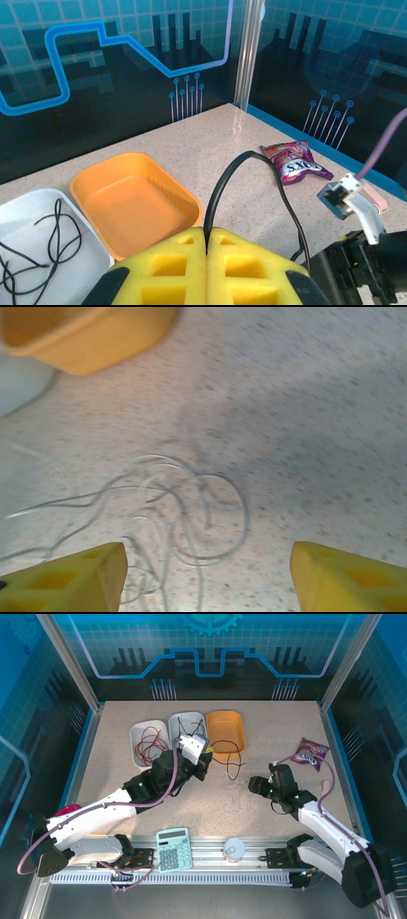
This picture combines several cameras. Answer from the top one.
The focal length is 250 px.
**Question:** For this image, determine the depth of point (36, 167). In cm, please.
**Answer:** 56.8 centimeters

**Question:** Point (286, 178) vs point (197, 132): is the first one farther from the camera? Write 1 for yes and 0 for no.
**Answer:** 0

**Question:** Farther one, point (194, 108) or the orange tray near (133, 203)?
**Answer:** point (194, 108)

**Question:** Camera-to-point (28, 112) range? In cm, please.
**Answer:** 50.4 centimeters

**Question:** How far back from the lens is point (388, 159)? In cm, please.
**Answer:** 59.6 centimeters

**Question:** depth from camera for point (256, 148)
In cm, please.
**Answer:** 67.2 centimeters

